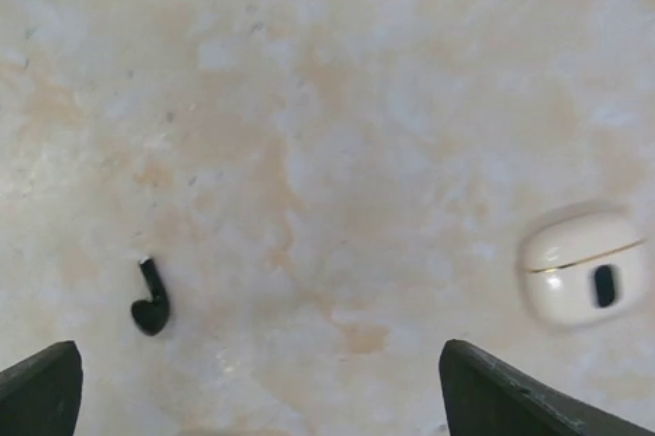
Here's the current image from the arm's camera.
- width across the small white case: 2.0 inches
